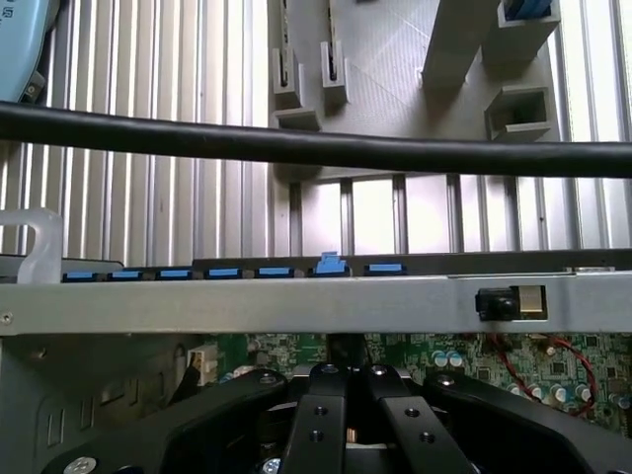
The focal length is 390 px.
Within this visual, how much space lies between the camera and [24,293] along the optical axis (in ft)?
0.432

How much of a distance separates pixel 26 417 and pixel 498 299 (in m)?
0.174

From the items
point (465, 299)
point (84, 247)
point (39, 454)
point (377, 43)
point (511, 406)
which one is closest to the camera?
point (511, 406)

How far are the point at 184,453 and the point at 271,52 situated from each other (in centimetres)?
30.4

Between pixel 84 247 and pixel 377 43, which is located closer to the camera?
pixel 377 43

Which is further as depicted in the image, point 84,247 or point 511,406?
point 84,247

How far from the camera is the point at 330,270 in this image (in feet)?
0.478

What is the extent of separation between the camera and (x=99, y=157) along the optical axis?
1.069ft

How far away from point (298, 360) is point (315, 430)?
19.3cm

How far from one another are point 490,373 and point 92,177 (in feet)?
1.117

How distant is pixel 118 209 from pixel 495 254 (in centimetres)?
29.1

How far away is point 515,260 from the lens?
256mm

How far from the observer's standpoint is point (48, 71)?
1.116 feet

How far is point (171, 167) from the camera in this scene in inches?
12.43

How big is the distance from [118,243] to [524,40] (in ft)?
1.104

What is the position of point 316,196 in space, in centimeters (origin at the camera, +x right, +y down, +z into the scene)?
(0.1, -3.5, 29.7)

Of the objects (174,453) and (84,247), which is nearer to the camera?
(174,453)

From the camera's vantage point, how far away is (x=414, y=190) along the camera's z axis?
0.947ft

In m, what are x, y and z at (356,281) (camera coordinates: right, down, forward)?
(0.013, 0.012, 0.118)

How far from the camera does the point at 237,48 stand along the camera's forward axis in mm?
318

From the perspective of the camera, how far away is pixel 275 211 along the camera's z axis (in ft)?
0.985

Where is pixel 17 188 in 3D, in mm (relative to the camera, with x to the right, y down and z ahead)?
(-261, -47, 336)

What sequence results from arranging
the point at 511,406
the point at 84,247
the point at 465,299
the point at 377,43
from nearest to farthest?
the point at 511,406 → the point at 465,299 → the point at 377,43 → the point at 84,247
